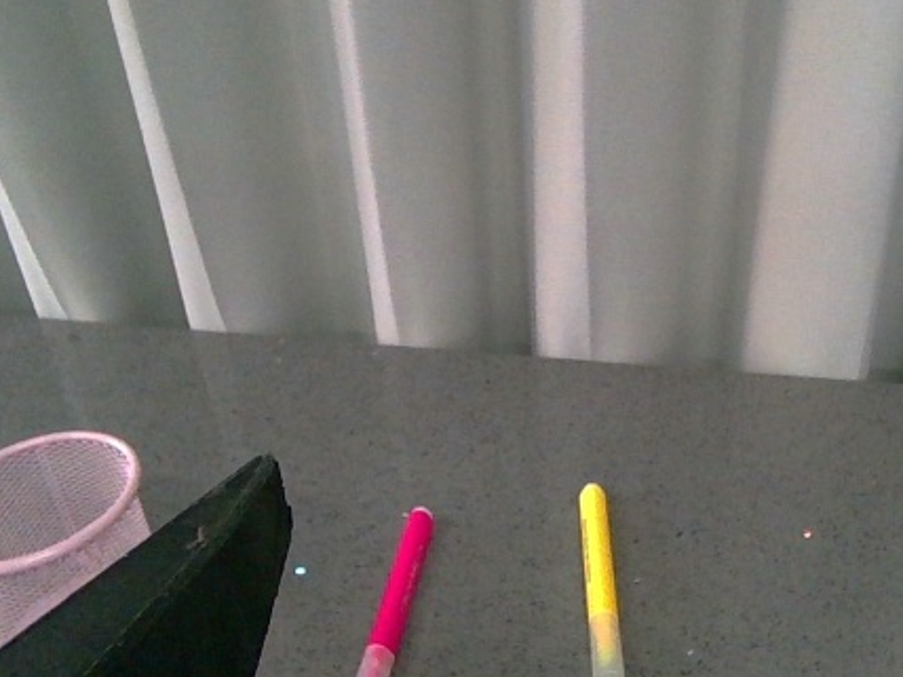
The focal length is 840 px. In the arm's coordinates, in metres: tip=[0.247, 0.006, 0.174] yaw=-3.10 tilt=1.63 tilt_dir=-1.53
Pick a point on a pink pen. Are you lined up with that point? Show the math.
Pink pen: pixel (391, 619)
Spot straight below the gripper: below the image
Gap right in the image ≈ -0.097 m
Gap up in the image ≈ 0.228 m
Image right, in the arm's axes = (cos(yaw), sin(yaw)) = (cos(-3.10), sin(-3.10)) = (-0.999, -0.042)
Image up, in the arm's axes = (-sin(yaw), cos(yaw)) = (0.042, -0.999)
Move = gap right · image right + gap up · image up = -0.097 · (-0.999, -0.042) + 0.228 · (0.042, -0.999) = (0.106, -0.224) m
Target = tip + move = (0.247, 0.006) + (0.106, -0.224) = (0.353, -0.218) m
Distance to move = √(0.106² + (-0.224)²) = 0.248 m
Lined up (within 0.02 m)? 0.248 ≥ 0.02, so no
